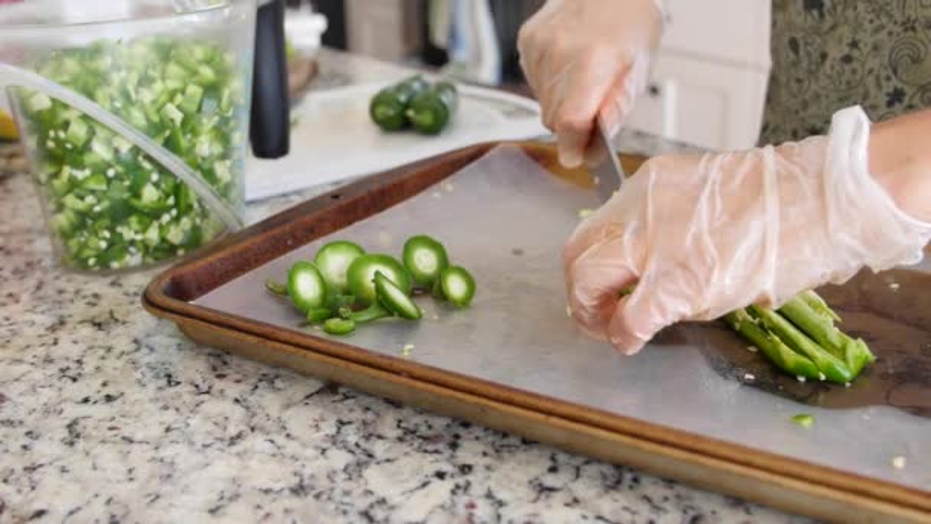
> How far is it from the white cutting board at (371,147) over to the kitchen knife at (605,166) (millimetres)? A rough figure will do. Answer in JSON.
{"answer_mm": 268}
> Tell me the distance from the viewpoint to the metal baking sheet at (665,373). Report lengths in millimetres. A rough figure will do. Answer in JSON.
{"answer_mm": 735}
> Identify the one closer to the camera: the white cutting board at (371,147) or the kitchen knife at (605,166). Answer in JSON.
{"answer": "kitchen knife"}
